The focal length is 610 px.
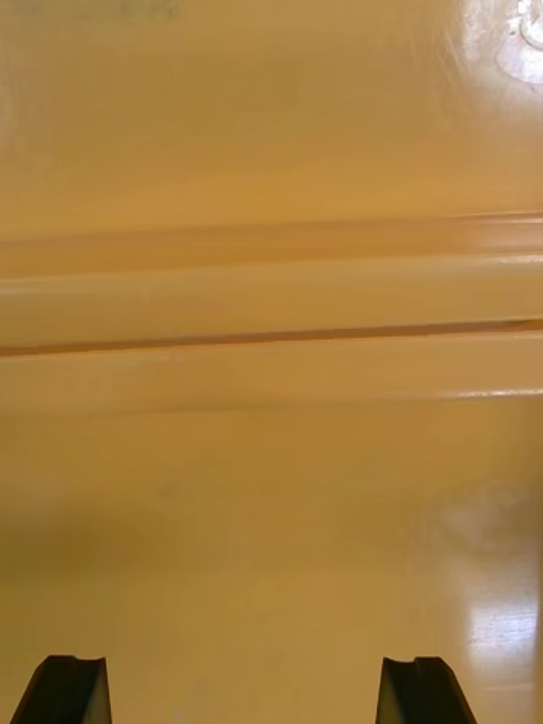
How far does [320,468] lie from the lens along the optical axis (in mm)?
209

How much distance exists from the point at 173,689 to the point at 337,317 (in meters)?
0.177

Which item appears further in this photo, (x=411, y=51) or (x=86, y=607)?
(x=86, y=607)

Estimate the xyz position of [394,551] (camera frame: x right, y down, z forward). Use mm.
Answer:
(44, 68, 218)

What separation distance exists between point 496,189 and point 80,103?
0.415 feet

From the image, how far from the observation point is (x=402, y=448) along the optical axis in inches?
8.21

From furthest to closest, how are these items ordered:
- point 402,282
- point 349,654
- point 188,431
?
point 349,654 > point 188,431 > point 402,282

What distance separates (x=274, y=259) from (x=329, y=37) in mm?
82

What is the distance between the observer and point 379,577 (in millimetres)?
221

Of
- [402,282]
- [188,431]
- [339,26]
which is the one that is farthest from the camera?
[188,431]

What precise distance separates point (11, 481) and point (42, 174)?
104 millimetres

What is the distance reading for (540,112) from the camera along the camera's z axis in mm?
182

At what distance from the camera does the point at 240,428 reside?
0.672 ft

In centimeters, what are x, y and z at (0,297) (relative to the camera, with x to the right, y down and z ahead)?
(-5.8, -1.4, 12.8)

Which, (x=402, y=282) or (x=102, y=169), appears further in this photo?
(x=102, y=169)

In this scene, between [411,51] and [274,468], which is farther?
[274,468]

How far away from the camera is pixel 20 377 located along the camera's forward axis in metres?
0.131

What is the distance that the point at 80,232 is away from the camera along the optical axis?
186mm

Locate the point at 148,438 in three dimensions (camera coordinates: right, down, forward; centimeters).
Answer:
(-4.2, 2.6, 20.5)

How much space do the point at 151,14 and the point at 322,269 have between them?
0.100m

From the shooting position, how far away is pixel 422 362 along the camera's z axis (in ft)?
0.437

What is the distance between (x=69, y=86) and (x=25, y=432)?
4.35 inches

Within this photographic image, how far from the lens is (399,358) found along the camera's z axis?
13.3 centimetres
